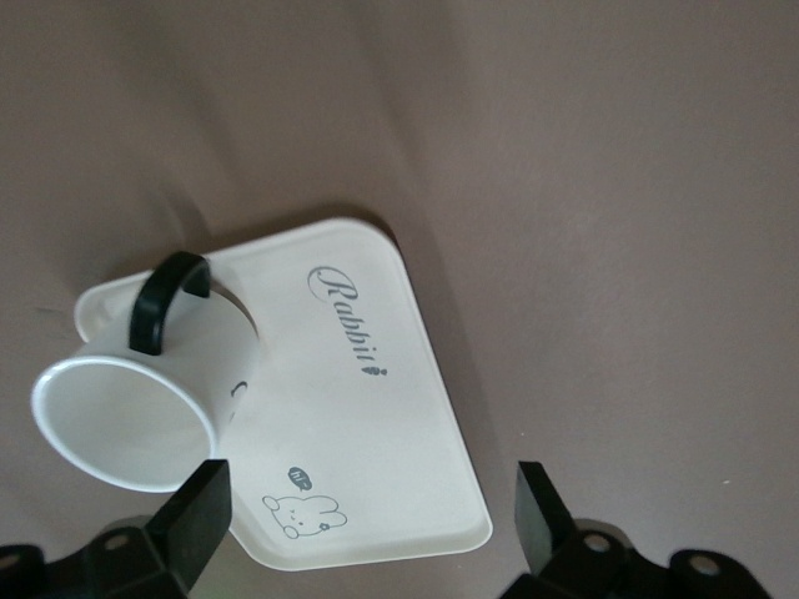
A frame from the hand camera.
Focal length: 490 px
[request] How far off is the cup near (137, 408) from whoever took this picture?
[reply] Its depth is about 30.1 centimeters.
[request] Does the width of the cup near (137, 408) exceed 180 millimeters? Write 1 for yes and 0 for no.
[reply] 0
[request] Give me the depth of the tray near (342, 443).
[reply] The tray near (342, 443) sits about 36.4 centimeters away.
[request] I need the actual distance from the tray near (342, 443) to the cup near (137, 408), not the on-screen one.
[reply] Around 14.2 centimeters.
